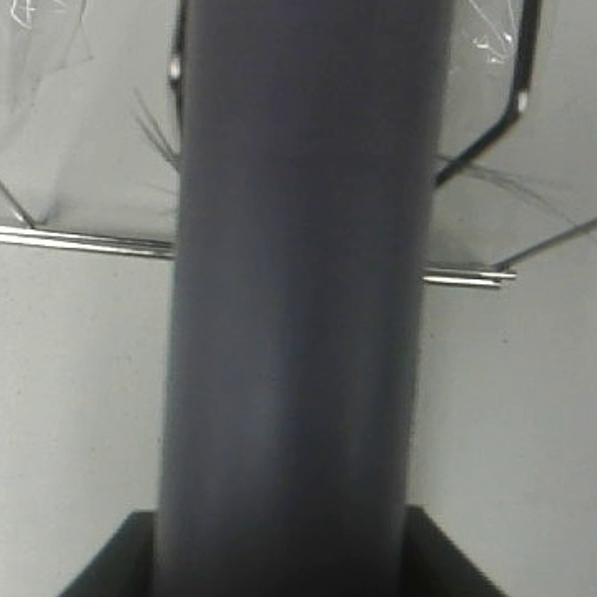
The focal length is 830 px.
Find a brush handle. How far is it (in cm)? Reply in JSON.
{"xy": [296, 315], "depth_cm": 10.3}
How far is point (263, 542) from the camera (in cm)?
10.3
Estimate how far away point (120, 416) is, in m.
0.207
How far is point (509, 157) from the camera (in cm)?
21.2
